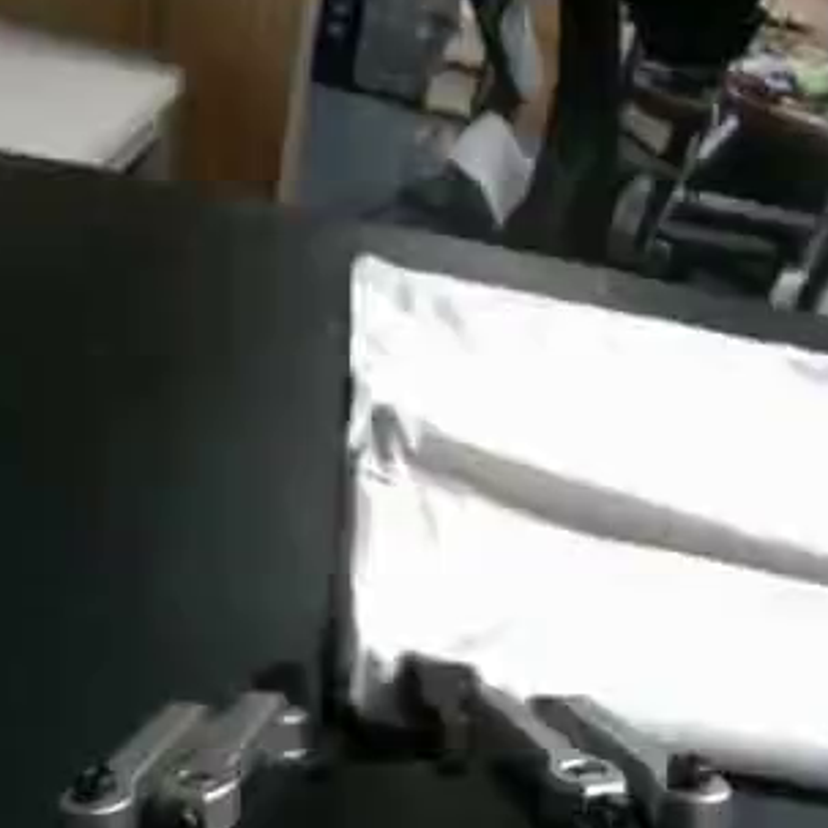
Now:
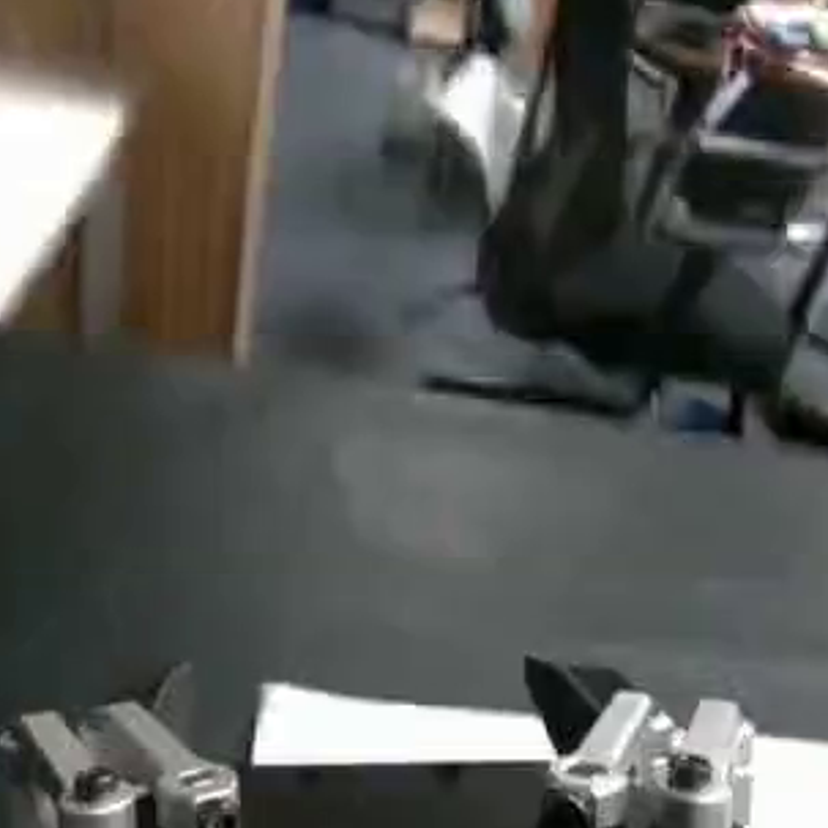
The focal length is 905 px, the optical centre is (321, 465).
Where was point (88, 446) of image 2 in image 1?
[172, 228]
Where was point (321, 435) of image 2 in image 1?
[349, 241]
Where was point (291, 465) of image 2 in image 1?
[326, 251]
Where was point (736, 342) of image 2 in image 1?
hidden
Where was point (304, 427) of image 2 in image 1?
[336, 237]
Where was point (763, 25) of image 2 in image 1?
[750, 75]
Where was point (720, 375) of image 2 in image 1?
hidden
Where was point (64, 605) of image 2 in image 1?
[161, 292]
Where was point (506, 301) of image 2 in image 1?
hidden
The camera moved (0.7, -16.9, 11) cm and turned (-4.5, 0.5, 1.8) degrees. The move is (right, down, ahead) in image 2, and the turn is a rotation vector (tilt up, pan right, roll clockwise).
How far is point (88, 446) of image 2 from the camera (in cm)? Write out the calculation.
Same point in image 1: (172, 228)
Lens distortion: small
Without the rotation = (172, 228) rotated by (4.5, -0.5, -1.8) degrees = (151, 155)
Shift in y = 155 − 446 = -291 px
Pixels from centre = 155 − 465 = -310 px
Depth = (focal length × move down − pixels from centre × move ahead) / shift = (905 × (-16.9) − (-310) × 11) / (-291) = (-15294.5 − (-3410)) / (-291) = -11884.5 / (-291) = 40.8 cm
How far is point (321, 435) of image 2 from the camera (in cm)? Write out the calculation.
Same point in image 1: (349, 241)
Lens distortion: small
Without the rotation = (349, 241) rotated by (4.5, -0.5, -1.8) degrees = (333, 163)
Shift in y = 163 − 435 = -272 px
Pixels from centre = 163 − 465 = -302 px
Depth = (focal length × move down − pixels from centre × move ahead) / shift = (905 × (-16.9) − (-302) × 11) / (-272) = (-15294.5 − (-3322)) / (-272) = -11972.5 / (-272) = 44.0 cm
